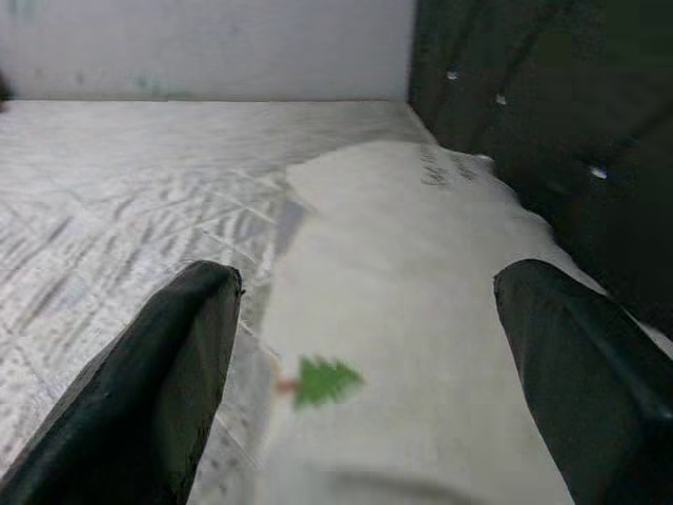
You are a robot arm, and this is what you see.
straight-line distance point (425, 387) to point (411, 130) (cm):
96.5
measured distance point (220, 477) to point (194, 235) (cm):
40.8
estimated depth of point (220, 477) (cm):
36.2
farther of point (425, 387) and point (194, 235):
point (194, 235)
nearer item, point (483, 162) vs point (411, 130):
point (483, 162)
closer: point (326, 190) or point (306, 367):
point (306, 367)
